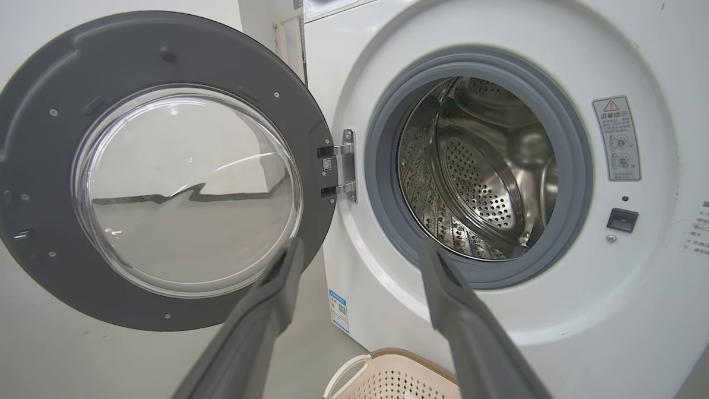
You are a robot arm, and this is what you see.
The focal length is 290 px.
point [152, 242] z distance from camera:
0.396 m
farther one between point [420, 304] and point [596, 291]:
point [420, 304]
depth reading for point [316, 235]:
0.547 m
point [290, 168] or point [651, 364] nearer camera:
point [651, 364]
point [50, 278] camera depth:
0.343 m
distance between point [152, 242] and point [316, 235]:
0.258 m
